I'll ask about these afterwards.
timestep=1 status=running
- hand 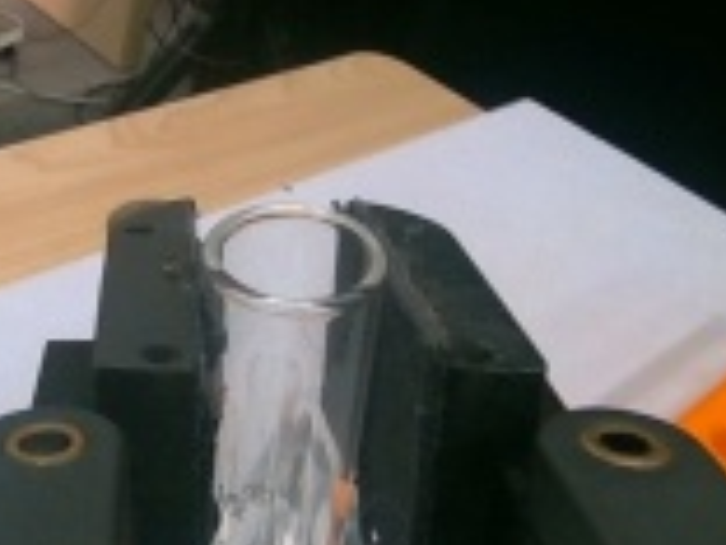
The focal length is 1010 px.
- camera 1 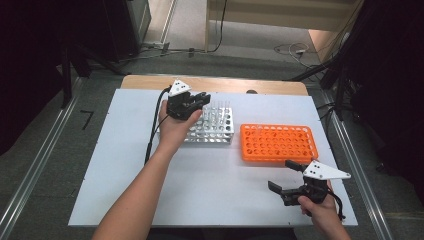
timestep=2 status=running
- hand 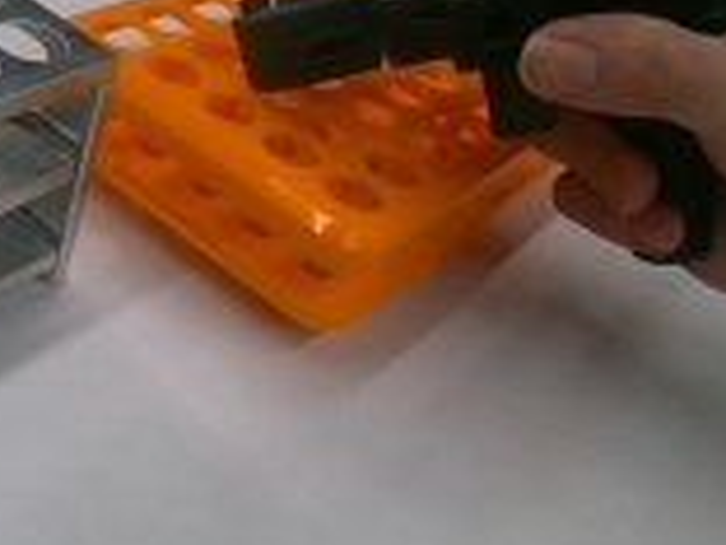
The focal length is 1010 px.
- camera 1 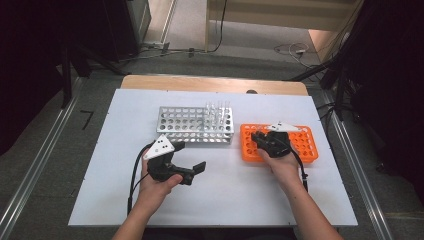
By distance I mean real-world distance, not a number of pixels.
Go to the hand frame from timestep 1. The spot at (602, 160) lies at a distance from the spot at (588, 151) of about 0.010 meters.
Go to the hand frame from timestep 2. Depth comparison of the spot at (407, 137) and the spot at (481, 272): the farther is the spot at (481, 272).
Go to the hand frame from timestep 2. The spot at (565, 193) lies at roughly 0.319 meters from the camera.
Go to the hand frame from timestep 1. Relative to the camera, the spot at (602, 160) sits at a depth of 0.544 meters.
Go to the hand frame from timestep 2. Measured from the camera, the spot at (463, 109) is 0.347 meters away.
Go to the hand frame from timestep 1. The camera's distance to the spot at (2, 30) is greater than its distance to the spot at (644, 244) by 1.448 meters.
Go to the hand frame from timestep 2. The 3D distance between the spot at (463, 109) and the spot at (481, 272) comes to 0.060 meters.
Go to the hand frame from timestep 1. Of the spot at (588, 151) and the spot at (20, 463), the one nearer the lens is the spot at (20, 463).
